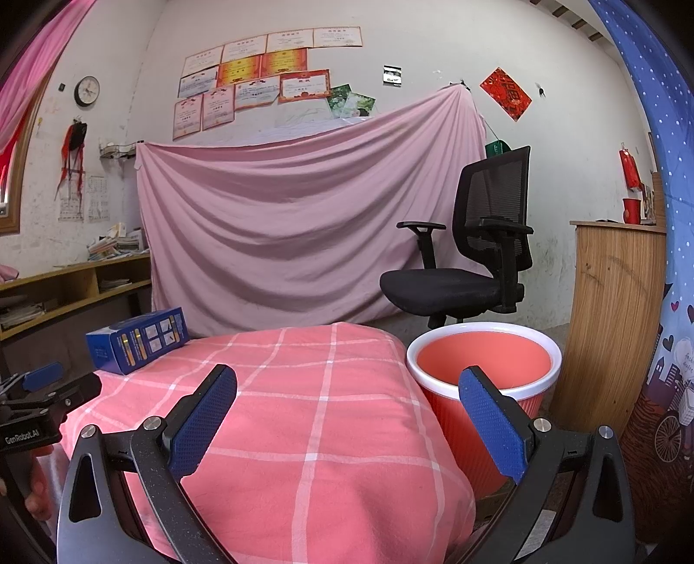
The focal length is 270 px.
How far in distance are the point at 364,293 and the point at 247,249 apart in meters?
0.596

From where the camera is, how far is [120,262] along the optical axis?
93.2cm

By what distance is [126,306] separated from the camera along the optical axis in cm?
119.9

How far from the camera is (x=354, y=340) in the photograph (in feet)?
1.582

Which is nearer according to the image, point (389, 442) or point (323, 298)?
point (389, 442)

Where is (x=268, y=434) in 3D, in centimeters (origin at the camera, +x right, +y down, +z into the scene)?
(-6.9, 13.4, 21.2)

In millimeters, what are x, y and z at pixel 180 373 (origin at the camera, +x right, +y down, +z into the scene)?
(-253, 131, 341)

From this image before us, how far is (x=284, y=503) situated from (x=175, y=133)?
1721 mm

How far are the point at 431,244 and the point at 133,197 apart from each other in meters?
1.694

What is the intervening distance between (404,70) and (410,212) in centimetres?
87.7

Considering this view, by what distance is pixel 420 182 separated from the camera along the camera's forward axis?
1.198 meters

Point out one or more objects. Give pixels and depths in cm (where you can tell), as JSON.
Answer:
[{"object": "waste bin", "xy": [485, 359], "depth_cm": 49.2}, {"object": "blue carton", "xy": [139, 338], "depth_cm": 35.6}, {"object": "wooden cabinet", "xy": [616, 321]}]

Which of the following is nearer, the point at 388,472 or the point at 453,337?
the point at 388,472

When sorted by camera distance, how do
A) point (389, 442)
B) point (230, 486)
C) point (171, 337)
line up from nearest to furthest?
point (230, 486), point (389, 442), point (171, 337)

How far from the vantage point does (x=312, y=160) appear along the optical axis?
1.151 metres

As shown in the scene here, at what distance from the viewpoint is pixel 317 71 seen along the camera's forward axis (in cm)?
109.6

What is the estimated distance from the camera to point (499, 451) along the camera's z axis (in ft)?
0.211

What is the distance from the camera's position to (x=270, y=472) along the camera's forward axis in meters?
0.163
